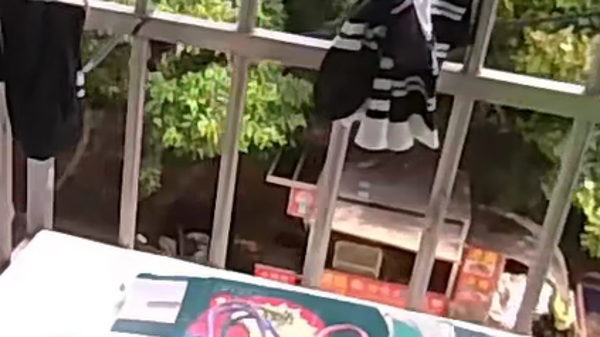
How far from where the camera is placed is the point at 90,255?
984 mm

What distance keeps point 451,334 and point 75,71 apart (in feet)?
1.532

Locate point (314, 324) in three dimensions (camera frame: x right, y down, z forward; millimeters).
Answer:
(13, 160, 890)

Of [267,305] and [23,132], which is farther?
[267,305]

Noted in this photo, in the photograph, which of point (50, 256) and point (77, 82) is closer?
point (77, 82)

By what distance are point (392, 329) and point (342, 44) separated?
327 millimetres

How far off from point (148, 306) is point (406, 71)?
36.9 centimetres

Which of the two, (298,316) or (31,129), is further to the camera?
(298,316)

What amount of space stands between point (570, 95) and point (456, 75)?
0.111 meters

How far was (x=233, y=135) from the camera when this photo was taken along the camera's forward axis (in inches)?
37.67

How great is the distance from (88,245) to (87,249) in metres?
0.010

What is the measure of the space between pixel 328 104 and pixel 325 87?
0.050 ft

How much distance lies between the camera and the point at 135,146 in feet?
3.190

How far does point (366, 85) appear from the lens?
0.755 m

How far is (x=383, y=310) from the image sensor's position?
2.979ft

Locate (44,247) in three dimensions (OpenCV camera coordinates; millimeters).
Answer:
(-301, 94, 986)

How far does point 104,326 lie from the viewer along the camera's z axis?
2.878ft

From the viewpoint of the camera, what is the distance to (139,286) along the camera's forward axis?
3.058ft

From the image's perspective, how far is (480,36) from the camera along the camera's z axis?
86.4cm

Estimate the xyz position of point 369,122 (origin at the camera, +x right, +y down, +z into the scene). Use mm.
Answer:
(61, -41, 770)

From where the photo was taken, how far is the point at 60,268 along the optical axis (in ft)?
3.141
